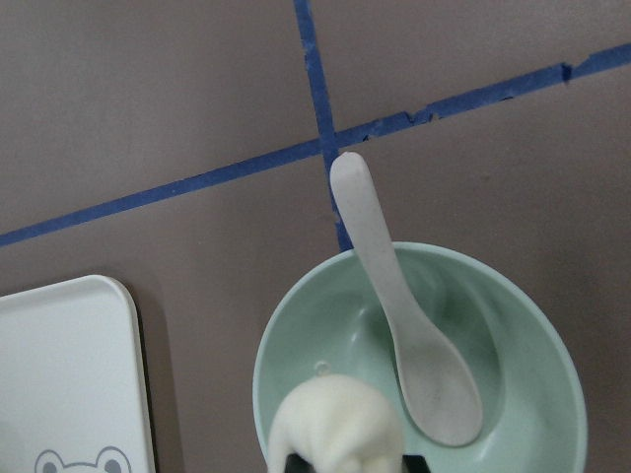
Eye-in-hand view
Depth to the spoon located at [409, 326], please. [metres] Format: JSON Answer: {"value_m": 0.22}
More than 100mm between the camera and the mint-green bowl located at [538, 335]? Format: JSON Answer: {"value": true}
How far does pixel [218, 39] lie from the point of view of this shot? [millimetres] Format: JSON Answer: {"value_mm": 299}
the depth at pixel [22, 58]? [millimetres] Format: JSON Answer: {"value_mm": 370}
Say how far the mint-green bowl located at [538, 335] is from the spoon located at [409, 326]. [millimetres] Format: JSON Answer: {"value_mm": 56}
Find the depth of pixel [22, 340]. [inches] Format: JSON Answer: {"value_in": 14}
